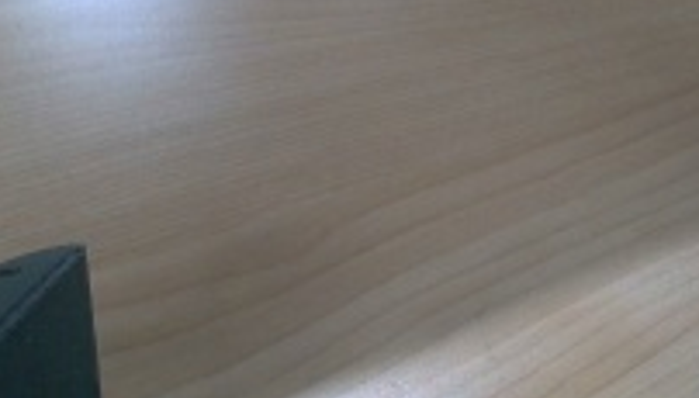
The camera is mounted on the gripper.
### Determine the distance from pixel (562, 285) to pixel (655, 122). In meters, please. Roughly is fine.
Close to 0.08 m.

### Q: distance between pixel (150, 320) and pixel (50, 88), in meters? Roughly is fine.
They're about 0.08 m apart.

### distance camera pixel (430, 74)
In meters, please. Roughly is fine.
Pixel (430, 74) sits about 0.23 m away.

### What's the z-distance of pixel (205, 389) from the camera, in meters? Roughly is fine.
Around 0.15 m.

